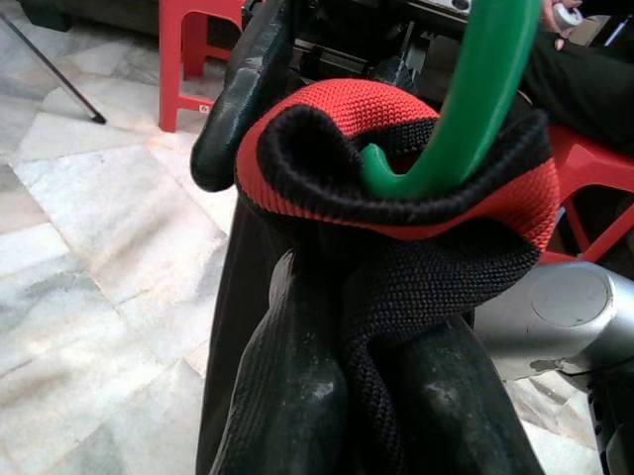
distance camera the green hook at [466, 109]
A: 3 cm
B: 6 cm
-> B
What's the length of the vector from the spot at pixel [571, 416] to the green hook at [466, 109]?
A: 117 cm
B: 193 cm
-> A
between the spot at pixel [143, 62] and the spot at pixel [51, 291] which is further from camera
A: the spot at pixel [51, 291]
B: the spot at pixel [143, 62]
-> B
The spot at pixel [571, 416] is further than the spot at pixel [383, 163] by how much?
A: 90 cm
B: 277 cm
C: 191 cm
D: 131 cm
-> A
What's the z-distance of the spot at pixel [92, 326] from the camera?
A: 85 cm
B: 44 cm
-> A
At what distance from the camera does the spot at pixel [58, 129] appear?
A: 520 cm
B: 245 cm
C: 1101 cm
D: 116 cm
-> D
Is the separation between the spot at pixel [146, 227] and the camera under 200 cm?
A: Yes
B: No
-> A
